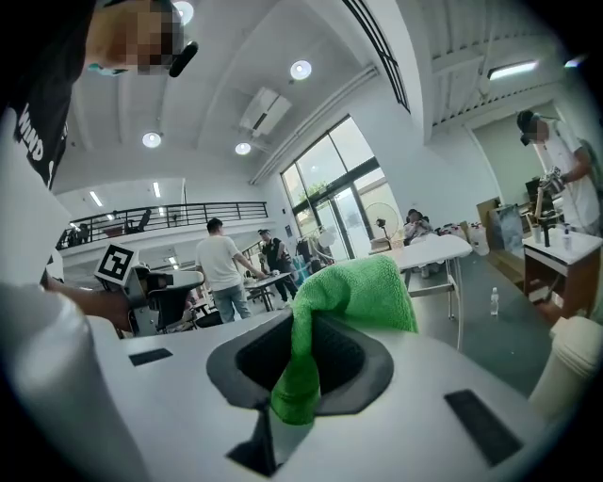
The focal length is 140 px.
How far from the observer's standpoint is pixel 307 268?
4.80 metres

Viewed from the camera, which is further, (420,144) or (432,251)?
(420,144)

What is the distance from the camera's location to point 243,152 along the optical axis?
4267 mm

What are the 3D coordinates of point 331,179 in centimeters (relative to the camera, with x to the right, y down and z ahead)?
(92.8, -198.1, 438.6)

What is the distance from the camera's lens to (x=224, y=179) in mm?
5192

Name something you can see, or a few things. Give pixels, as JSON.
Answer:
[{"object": "green cloth", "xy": [354, 292]}]

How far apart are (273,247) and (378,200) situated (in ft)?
9.92

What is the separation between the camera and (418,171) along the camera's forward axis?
2.54 meters

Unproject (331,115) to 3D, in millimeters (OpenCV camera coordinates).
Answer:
(874, -3833, 3505)

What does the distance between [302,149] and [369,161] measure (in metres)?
2.57

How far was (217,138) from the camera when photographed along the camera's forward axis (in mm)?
4146

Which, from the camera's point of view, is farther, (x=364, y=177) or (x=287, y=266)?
(x=364, y=177)

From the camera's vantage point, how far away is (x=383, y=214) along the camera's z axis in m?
3.46

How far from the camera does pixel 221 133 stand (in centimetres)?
400.9

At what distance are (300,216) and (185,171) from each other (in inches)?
189.57

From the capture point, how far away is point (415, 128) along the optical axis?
7.207 feet

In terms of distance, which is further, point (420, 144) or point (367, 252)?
point (367, 252)

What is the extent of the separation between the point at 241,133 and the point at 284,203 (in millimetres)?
3213
